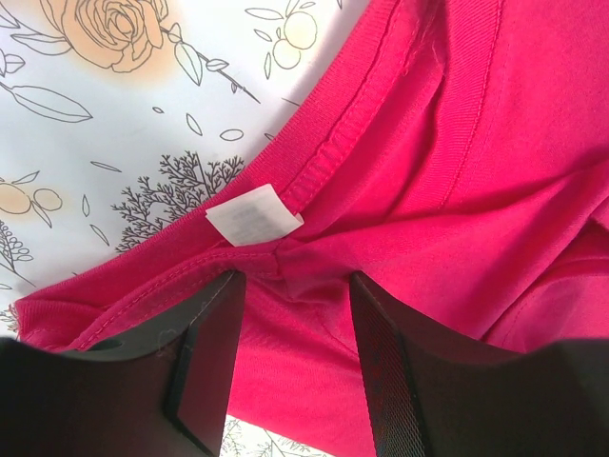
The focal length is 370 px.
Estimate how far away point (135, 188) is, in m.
0.125
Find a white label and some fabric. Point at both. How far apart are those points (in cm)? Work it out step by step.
White label: pixel (254, 218), depth ≈ 13.1 cm
Fabric: pixel (441, 164), depth ≈ 13.3 cm
Gap across the image ≈ 6.9 cm
Depth gap = 13.3 - 13.1 = 0.2 cm
Distance = sqrt(gap across the image^2 + depth gap^2) = sqrt(6.9^2 + 0.2^2) = 6.9 cm
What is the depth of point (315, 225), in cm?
13.7
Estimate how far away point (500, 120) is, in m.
0.129
